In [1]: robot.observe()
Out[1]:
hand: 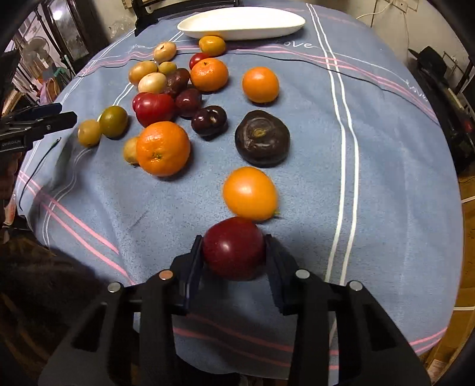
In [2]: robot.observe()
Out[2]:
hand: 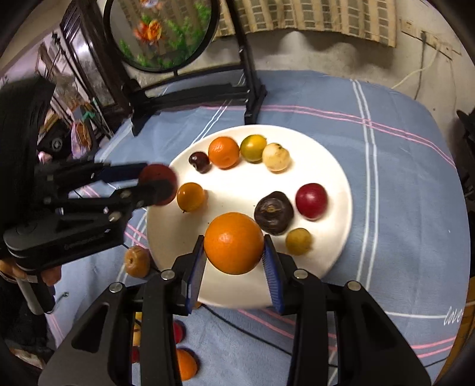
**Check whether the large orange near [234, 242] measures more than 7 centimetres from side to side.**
nope

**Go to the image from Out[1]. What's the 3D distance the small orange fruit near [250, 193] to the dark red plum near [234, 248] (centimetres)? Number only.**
3.5

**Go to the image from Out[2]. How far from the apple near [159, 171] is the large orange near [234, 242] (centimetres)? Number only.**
10.4

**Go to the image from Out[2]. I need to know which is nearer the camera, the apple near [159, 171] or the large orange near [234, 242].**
large orange

